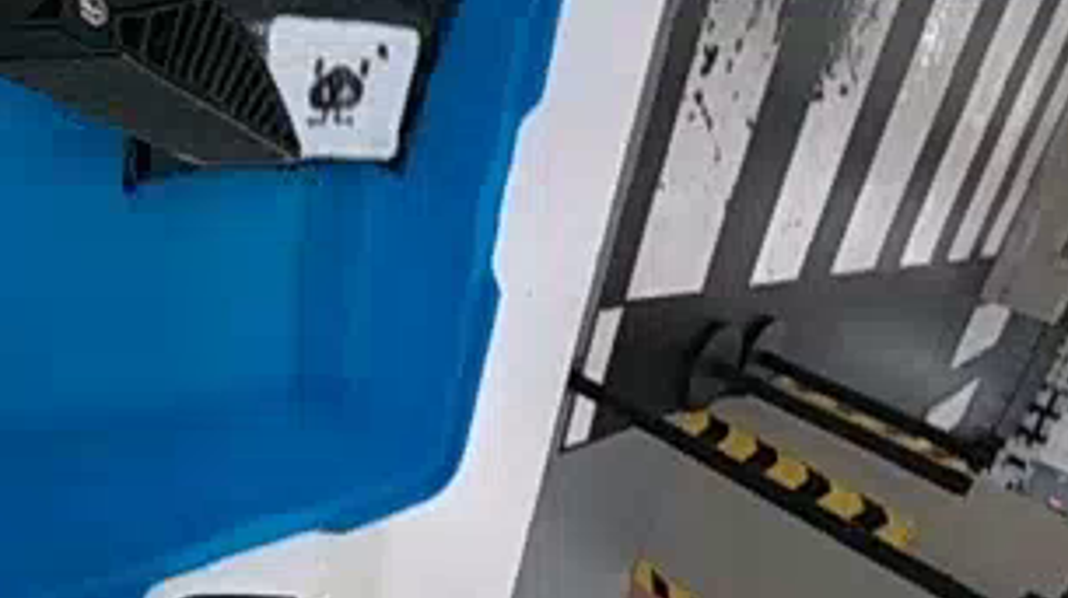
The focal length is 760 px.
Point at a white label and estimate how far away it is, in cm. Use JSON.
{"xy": [341, 61], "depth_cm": 28.9}
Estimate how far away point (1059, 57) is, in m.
4.56
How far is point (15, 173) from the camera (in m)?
0.26
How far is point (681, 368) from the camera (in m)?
2.48
